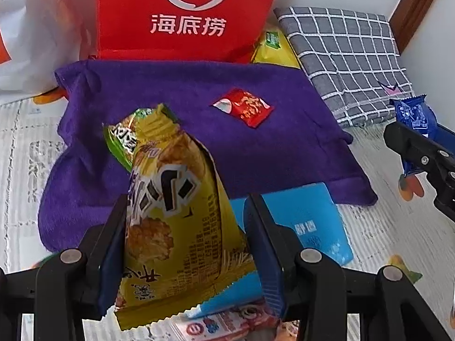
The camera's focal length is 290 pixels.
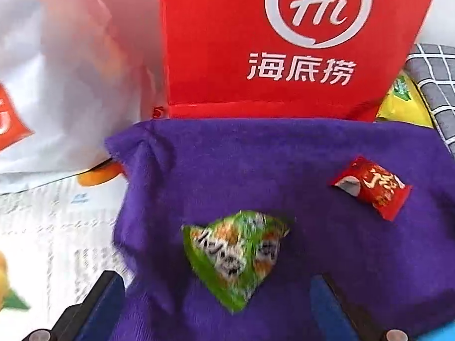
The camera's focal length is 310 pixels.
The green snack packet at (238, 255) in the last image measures 5.9 centimetres across.
